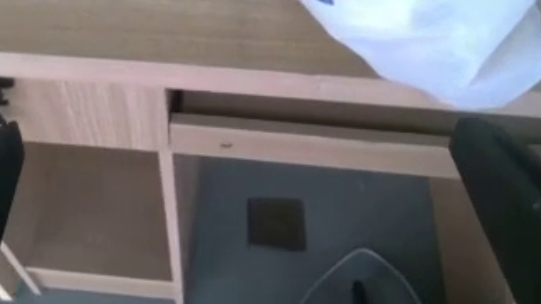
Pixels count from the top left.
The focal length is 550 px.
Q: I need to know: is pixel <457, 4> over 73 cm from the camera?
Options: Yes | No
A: No
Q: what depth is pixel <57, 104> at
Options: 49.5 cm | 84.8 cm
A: 49.5 cm
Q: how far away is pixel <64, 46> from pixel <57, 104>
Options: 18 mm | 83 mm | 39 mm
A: 83 mm
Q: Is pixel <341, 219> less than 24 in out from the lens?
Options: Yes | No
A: No
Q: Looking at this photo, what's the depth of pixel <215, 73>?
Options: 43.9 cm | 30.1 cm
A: 43.9 cm
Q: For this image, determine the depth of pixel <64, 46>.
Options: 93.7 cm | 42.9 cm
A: 42.9 cm
